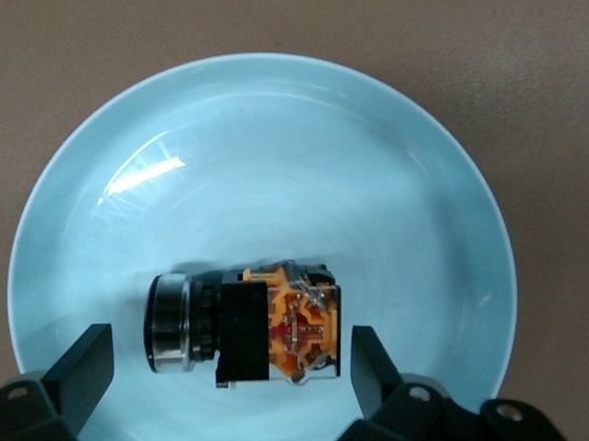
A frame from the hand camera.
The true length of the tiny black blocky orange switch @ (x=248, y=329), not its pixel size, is 67 millimeters.
